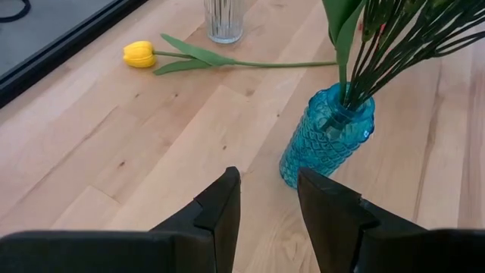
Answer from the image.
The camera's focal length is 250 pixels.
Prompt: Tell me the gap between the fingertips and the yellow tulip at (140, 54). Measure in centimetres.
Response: 30.6

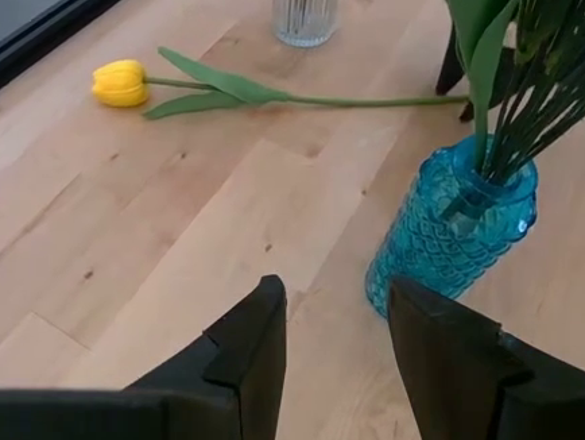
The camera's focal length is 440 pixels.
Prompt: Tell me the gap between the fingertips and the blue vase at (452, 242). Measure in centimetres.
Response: 10.6

